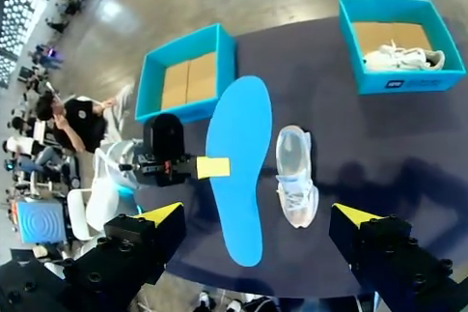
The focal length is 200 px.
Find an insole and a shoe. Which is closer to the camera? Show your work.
Insole: at (240, 166), depth ≈ 24.3 cm
Shoe: at (295, 176), depth ≈ 43.4 cm
Depths: 24.3 < 43.4
Closer to the camera: insole
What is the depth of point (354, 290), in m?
0.45
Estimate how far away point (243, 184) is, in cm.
24.0
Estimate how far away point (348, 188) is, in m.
0.54
